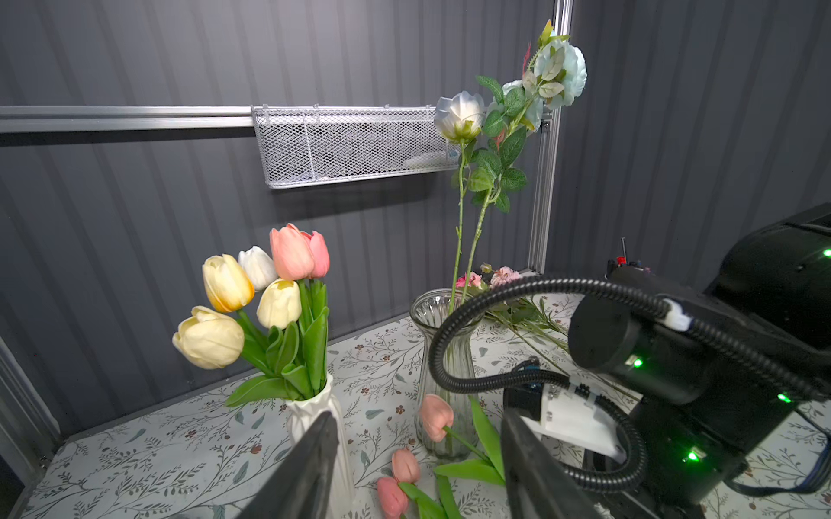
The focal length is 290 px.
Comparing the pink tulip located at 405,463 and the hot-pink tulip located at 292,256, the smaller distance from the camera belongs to the hot-pink tulip.
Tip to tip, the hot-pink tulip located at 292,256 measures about 4 cm.
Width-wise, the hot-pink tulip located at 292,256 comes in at 3 cm.
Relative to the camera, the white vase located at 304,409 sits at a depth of 30 cm.
